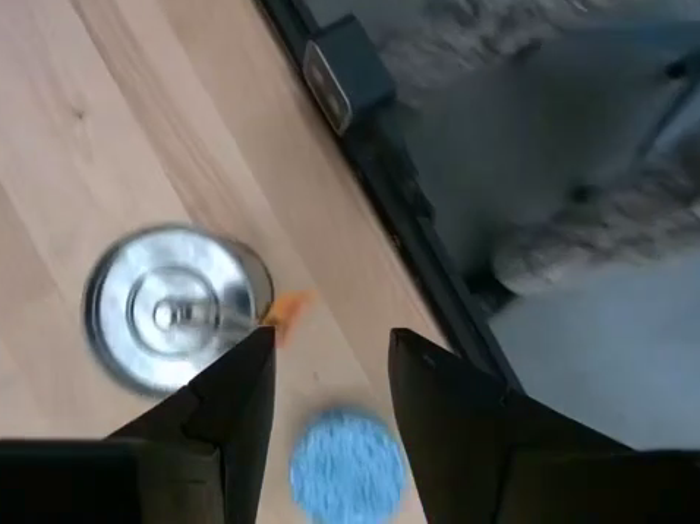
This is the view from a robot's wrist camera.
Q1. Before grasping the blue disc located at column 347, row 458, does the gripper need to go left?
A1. no

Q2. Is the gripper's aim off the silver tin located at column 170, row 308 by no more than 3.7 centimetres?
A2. no

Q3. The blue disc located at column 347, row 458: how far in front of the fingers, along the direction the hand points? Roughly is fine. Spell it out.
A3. ten centimetres

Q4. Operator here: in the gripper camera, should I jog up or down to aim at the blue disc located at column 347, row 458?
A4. down

